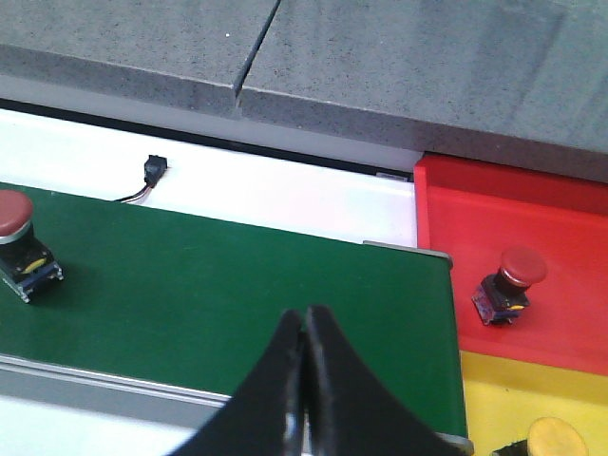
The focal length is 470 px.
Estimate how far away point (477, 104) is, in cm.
52.9
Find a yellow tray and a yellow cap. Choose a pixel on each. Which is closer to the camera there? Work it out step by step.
Yellow tray: at (512, 400), depth ~ 39.3 cm
Yellow cap: at (556, 439), depth ~ 29.8 cm
Comparison: 29.8 < 39.3
Answer: yellow cap
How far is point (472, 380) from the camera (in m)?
0.400
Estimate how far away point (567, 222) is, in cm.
54.9
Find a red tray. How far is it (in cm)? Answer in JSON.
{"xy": [532, 218], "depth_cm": 54.8}
